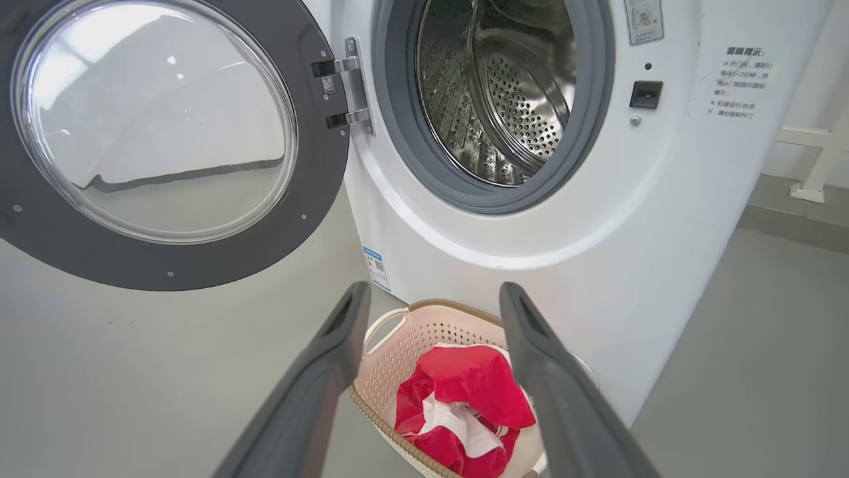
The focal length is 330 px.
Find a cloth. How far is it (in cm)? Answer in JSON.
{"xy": [464, 412], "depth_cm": 42.2}
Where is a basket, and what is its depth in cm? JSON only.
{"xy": [438, 320], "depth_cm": 58.3}
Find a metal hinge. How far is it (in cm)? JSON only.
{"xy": [349, 65], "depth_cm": 50.0}
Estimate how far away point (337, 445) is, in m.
0.52
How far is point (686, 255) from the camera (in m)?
0.30
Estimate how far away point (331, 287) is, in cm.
85.4
